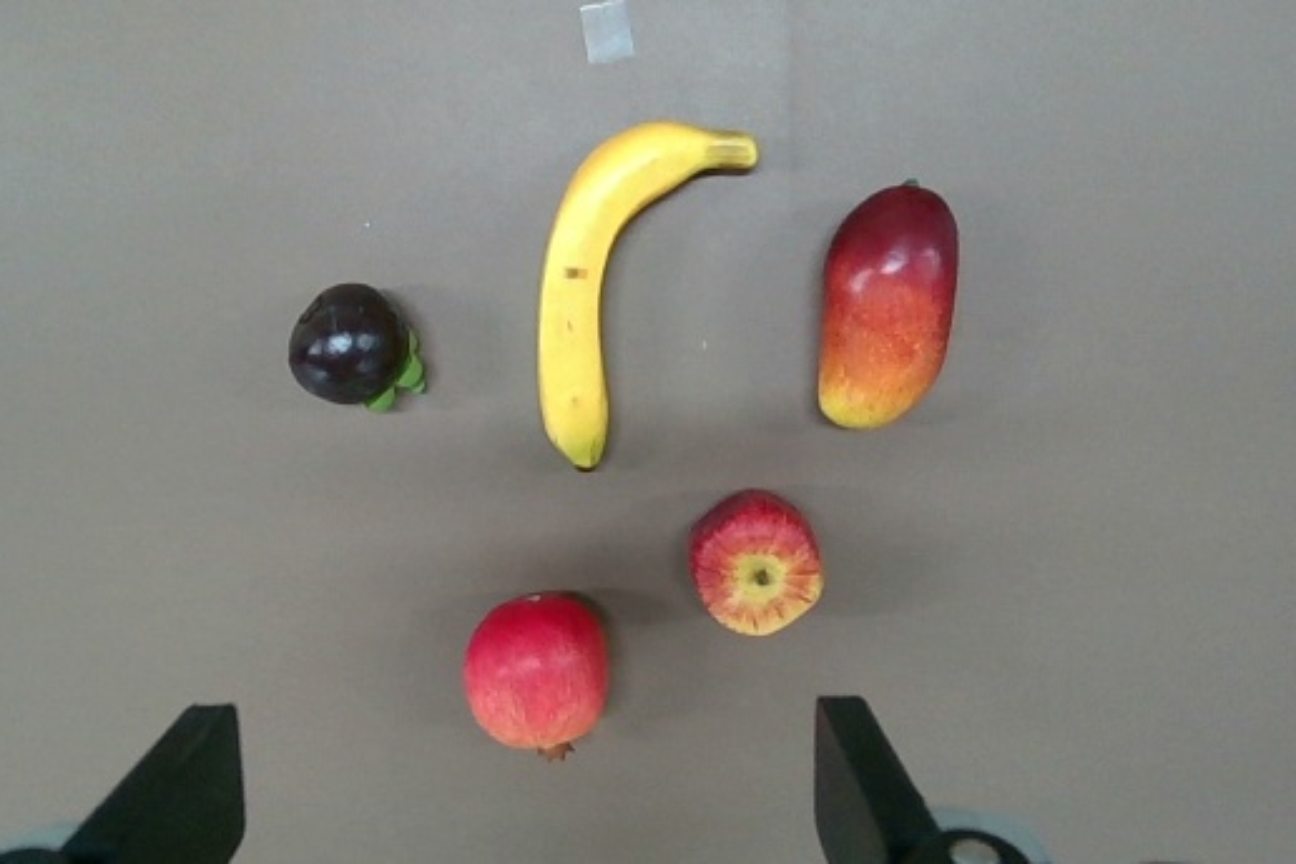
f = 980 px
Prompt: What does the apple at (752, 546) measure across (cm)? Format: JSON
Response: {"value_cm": 6.4}

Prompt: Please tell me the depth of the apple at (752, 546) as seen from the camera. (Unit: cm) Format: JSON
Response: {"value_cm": 47.6}

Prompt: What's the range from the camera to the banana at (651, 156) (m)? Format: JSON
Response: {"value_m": 0.477}

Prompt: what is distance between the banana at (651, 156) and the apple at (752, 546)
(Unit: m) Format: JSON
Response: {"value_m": 0.197}

